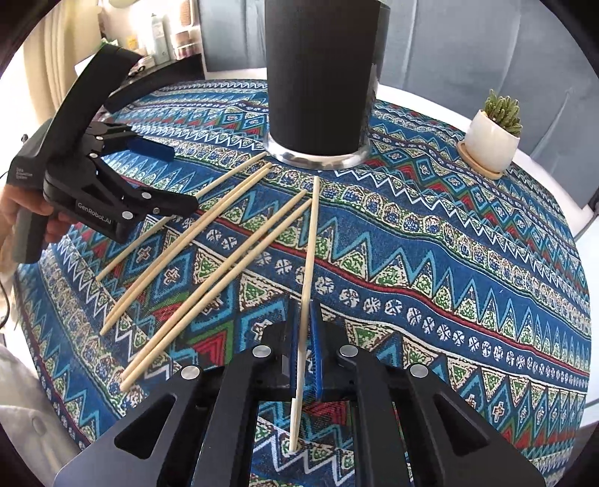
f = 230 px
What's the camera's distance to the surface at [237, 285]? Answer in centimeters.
13.8 cm.
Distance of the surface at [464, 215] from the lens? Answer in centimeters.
17.7 cm.
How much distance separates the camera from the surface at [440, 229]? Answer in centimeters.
16.6 cm.
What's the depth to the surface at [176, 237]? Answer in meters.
0.159 m.
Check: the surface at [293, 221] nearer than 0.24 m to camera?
Yes.
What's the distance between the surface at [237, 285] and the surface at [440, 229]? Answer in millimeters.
162 mm.
